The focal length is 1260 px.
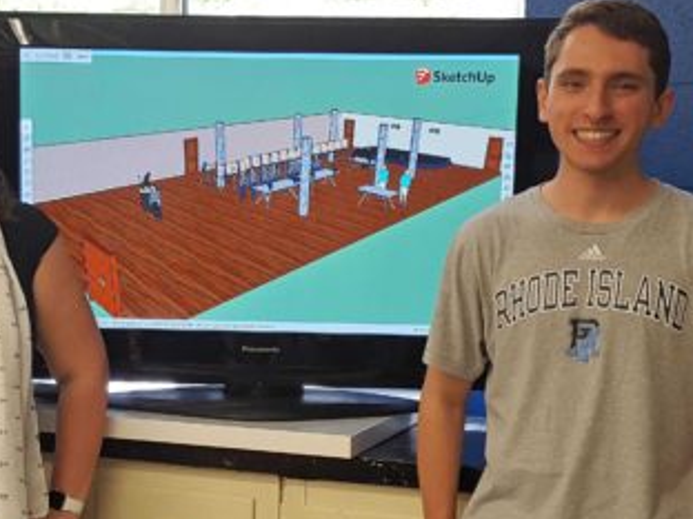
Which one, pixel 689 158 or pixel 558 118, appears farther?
pixel 689 158

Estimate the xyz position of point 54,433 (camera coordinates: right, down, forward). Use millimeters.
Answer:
(-496, 296, 2106)

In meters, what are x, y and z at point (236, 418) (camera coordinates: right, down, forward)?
(-0.19, 0.27, 2.15)

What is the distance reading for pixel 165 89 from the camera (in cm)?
230

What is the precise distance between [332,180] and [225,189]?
195mm

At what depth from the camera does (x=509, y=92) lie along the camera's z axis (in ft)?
7.39

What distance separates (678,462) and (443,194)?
2.57 feet

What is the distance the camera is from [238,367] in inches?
91.1

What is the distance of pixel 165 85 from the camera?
7.55 feet

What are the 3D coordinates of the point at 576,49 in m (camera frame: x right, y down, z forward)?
(0.29, -0.27, 1.65)

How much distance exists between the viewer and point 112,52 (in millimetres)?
2300

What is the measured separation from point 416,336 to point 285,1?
3.24 feet

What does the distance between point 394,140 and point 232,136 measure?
0.96 feet

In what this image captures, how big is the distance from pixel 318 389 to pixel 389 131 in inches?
21.4

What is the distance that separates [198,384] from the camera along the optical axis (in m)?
2.45

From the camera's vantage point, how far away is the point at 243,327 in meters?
2.32

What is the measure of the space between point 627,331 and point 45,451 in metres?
1.05

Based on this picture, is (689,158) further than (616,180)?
Yes

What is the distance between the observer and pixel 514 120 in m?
2.25

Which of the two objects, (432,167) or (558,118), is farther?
(432,167)

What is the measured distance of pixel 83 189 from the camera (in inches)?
91.1
